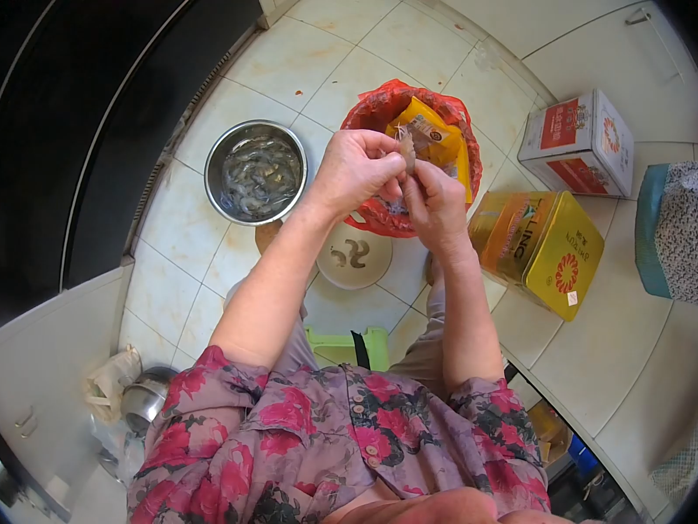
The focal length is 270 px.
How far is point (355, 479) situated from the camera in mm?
187

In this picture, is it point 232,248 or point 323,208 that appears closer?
point 323,208

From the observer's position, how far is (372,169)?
0.240 meters

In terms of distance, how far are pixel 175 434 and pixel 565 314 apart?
2.496 feet

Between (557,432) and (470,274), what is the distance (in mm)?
1312

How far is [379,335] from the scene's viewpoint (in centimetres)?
80.4

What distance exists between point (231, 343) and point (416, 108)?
470mm

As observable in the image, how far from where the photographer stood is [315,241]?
26.4 cm

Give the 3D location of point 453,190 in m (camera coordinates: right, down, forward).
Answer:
(0.108, -0.074, 0.257)

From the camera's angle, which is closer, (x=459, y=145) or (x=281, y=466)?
(x=281, y=466)

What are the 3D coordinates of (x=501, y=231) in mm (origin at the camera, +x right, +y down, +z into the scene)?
(389, -80, 603)

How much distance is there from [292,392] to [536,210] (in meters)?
0.597

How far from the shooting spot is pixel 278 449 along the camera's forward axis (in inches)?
7.94

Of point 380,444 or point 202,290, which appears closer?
point 380,444

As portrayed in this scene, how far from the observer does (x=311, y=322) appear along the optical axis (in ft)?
2.698

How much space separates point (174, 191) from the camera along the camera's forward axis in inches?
27.52

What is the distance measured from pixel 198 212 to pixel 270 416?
2.327 feet

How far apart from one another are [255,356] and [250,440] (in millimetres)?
106

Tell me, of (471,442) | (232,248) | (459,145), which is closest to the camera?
(471,442)

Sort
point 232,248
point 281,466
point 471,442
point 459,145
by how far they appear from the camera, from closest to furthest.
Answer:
point 281,466 → point 471,442 → point 459,145 → point 232,248

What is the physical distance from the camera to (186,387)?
0.201 meters

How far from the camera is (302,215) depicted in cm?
25.0

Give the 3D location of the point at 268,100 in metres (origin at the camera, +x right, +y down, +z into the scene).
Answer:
(-0.231, -0.480, 0.667)
